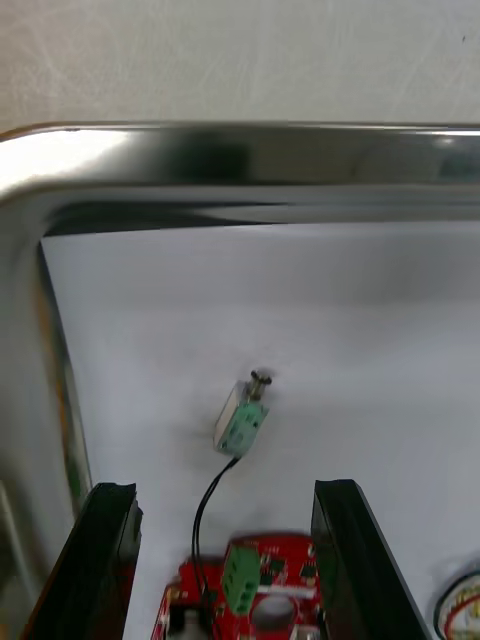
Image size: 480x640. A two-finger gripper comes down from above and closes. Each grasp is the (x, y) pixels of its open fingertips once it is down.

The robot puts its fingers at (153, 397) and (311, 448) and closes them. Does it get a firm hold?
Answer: Yes

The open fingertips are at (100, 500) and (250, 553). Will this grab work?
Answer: No

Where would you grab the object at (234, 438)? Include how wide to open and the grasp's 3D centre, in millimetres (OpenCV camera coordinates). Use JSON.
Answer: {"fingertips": [[194, 395], [286, 428]], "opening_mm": 33, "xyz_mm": [4, 33, 128]}

